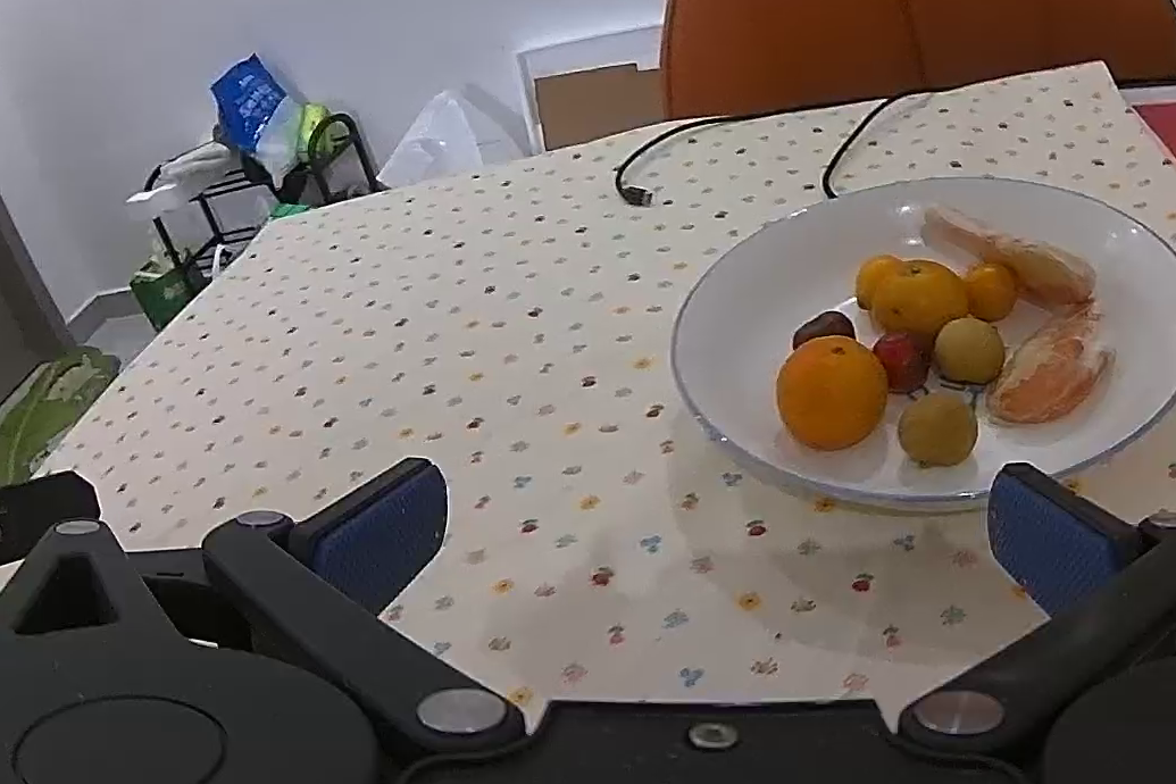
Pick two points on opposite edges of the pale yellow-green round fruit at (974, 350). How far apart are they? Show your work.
Actual size ≈ 2.7 cm
Edge pixels: (934, 348), (1005, 353)
Size in the image = sqrt((1005 - 934)^2 + (353 - 348)^2) = 71 px
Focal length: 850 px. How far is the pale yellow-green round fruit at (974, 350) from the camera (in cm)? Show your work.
Distance from the camera = focal length * actual size / size in the image = 850 * 2.7 / 71 = 32.3 cm
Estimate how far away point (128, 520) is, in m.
0.34
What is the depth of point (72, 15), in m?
1.82
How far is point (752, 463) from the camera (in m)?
0.26
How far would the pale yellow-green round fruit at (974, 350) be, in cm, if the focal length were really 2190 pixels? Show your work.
Distance from the camera = focal length * actual size / size in the image = 2190 * 2.7 / 71 = 83.3 cm
